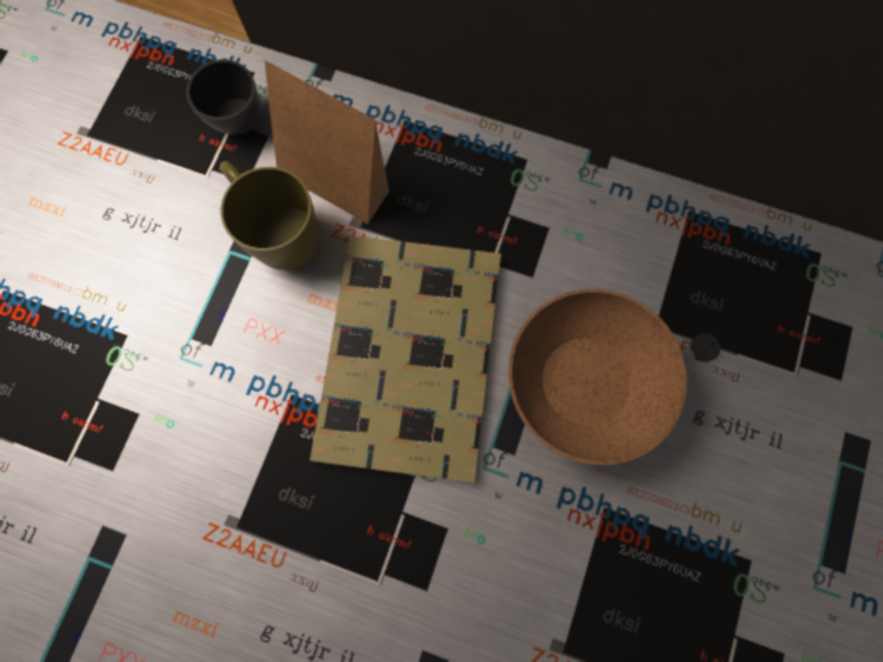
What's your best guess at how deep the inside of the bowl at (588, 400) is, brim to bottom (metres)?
0.037 m
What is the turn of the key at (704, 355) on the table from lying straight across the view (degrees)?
23°
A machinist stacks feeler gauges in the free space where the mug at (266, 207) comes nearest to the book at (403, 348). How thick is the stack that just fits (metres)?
0.027 m
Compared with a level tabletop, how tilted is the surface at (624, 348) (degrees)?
41°
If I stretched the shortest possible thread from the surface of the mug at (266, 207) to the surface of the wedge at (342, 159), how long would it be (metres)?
0.018 m
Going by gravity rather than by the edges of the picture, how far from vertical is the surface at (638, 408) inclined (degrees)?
46°
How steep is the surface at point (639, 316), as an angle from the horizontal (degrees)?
60°
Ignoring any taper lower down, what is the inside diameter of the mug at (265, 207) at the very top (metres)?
0.068 m
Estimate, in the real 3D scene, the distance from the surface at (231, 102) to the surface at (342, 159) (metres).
0.159 m
